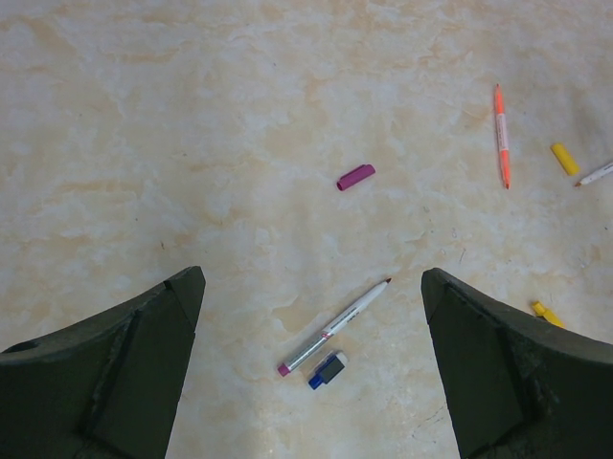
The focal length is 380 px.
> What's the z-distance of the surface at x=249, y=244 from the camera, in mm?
352 mm
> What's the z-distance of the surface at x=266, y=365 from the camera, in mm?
326 mm
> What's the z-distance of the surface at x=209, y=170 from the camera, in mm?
363 mm
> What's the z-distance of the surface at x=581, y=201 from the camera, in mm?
436 mm
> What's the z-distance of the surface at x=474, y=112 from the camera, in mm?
442 mm
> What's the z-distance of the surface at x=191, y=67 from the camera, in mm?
390 mm
